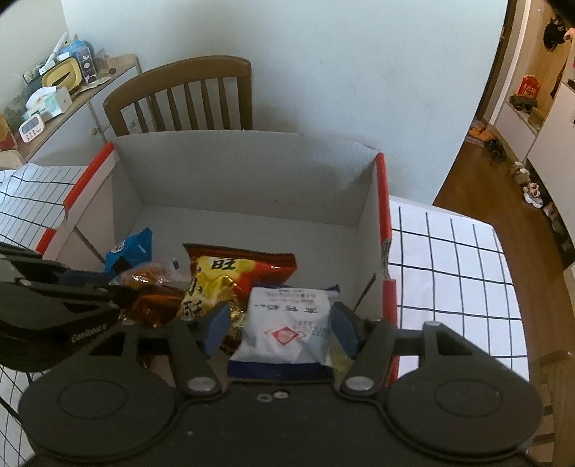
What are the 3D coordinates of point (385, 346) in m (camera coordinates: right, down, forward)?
(0.032, 0.031, 0.074)

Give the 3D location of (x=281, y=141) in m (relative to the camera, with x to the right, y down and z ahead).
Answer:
(0.000, -0.091, 0.224)

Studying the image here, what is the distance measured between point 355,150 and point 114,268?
23.5cm

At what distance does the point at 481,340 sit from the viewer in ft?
0.71

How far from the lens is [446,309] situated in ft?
0.79

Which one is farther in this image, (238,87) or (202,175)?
(238,87)

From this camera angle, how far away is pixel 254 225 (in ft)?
0.98

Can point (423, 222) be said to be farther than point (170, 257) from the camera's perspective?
Yes

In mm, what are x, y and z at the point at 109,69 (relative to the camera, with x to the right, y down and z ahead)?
(-651, -661, 687)

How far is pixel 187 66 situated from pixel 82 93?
390mm

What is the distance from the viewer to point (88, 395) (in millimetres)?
43

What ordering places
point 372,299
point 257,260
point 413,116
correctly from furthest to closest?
point 413,116, point 257,260, point 372,299

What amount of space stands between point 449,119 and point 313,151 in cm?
91.5

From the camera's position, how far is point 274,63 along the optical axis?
75.8 centimetres

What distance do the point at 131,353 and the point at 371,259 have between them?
0.17 meters

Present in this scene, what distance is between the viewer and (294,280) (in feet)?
0.86

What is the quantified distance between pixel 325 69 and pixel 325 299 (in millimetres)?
873

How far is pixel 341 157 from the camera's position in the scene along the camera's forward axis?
0.23 m

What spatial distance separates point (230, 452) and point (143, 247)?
22.7cm

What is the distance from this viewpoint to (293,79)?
0.80 metres

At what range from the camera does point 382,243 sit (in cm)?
16.5

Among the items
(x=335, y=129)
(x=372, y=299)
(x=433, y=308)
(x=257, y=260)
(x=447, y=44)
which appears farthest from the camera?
(x=335, y=129)

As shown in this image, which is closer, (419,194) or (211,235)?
(211,235)
